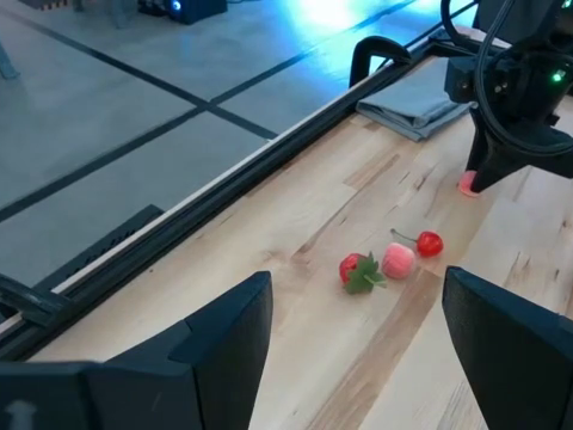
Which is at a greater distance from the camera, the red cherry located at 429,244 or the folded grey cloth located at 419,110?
the folded grey cloth
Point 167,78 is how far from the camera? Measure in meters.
2.513 metres
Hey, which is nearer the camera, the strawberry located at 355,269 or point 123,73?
the strawberry located at 355,269
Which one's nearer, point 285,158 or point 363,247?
point 363,247
